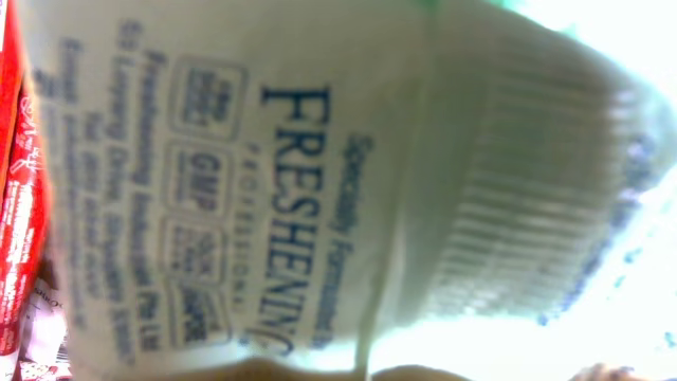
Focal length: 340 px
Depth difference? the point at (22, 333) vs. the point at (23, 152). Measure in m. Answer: 0.023 metres.
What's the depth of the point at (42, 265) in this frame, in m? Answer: 0.095 metres.
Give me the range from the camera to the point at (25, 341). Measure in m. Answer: 0.105 metres.
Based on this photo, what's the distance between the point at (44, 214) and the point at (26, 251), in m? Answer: 0.011 metres.
